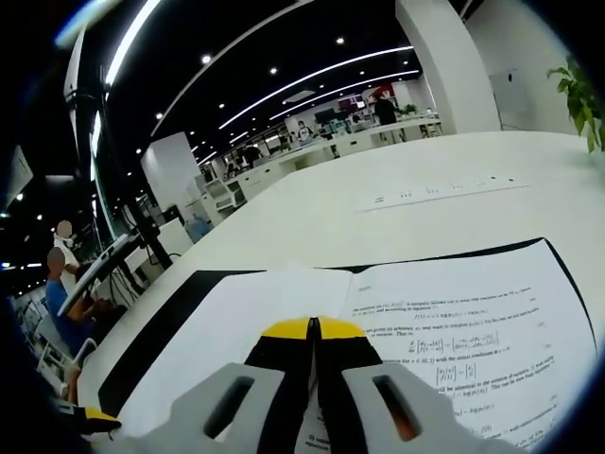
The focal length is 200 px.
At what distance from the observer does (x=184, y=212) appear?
12.341 ft

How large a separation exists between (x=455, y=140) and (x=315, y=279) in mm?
694

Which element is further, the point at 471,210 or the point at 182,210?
the point at 182,210

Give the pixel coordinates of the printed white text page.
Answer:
(472,330)

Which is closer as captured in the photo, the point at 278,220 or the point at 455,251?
the point at 455,251

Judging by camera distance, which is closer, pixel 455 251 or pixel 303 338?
pixel 303 338

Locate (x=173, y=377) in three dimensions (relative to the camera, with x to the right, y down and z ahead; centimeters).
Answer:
(-12.6, 13.3, 11.3)

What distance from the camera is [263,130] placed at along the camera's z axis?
521.9 cm

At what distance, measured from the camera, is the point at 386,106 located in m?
3.286

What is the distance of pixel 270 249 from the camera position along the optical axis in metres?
0.284

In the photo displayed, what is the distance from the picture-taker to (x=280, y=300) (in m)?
0.170

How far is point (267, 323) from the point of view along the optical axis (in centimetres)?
14.7

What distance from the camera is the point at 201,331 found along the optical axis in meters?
0.166

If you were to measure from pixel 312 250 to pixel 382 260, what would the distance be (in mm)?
92

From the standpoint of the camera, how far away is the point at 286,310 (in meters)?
0.154

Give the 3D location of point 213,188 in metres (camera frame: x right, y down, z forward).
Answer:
(-1.577, -0.709, 2.920)

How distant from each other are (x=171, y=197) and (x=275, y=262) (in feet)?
15.107

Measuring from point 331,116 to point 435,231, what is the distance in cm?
554.5
